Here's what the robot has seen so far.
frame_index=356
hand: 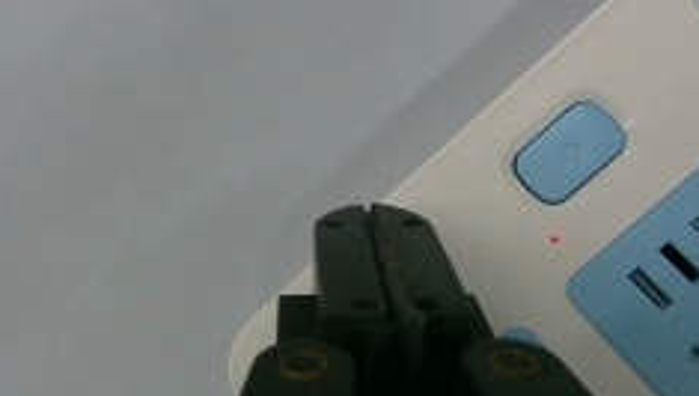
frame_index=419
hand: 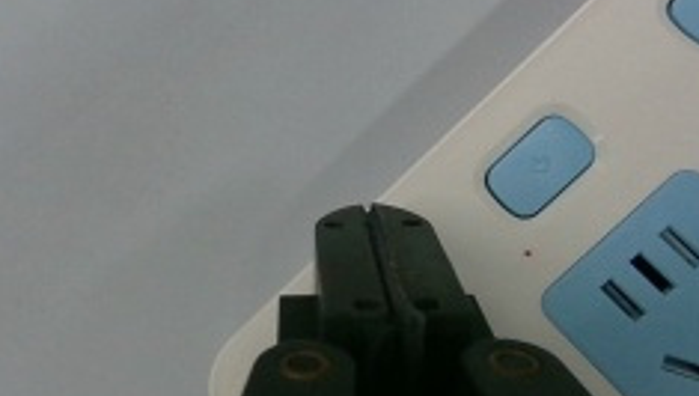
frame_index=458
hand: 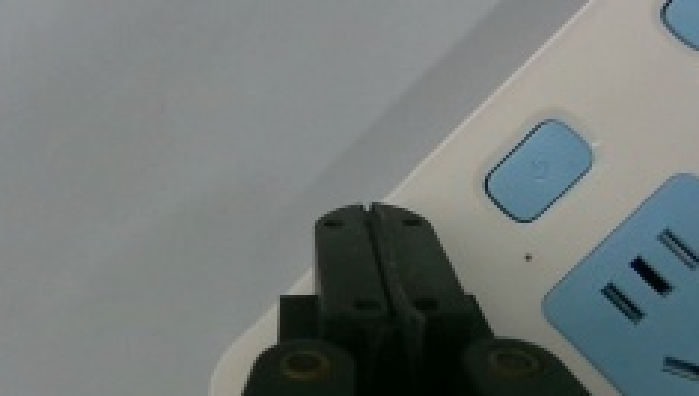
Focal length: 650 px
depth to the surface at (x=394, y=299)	81 millimetres
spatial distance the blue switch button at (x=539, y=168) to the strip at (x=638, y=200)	17 millimetres
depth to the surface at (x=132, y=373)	151 millimetres
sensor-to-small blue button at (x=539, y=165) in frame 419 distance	113 millimetres
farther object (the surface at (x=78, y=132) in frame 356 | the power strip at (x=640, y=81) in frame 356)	the surface at (x=78, y=132) in frame 356
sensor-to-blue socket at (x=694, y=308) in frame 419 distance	105 millimetres
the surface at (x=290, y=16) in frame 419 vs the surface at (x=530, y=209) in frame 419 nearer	the surface at (x=530, y=209) in frame 419
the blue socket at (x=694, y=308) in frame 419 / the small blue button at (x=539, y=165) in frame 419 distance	33 millimetres
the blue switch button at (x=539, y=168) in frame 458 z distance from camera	114 millimetres
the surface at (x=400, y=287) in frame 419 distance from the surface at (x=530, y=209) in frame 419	41 millimetres
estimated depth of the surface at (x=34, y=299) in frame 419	160 millimetres
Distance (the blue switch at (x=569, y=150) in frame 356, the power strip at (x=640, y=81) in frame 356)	16 millimetres
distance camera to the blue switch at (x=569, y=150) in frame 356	112 millimetres
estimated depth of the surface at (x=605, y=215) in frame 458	111 millimetres
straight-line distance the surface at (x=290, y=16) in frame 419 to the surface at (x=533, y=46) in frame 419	58 millimetres
